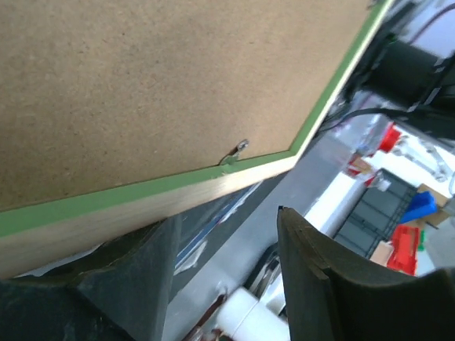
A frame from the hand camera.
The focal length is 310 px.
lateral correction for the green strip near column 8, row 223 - Left: 5.0 centimetres
